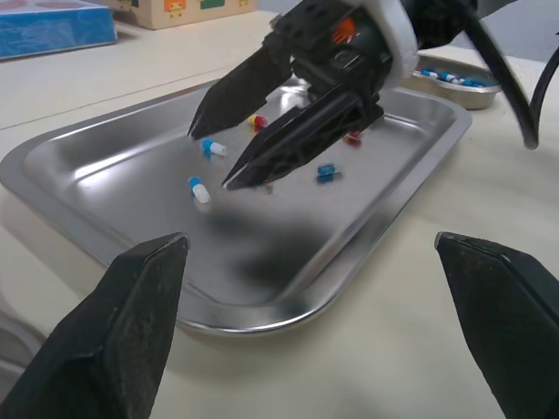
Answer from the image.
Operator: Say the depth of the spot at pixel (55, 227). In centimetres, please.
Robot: Roughly 15.7 cm from the viewpoint.
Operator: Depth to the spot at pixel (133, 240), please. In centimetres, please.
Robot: 18.5 cm from the camera.
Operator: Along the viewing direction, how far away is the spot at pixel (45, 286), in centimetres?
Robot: Depth: 15.8 cm.
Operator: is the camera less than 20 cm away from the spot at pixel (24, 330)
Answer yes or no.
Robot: Yes
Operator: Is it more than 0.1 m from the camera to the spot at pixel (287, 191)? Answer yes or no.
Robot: Yes
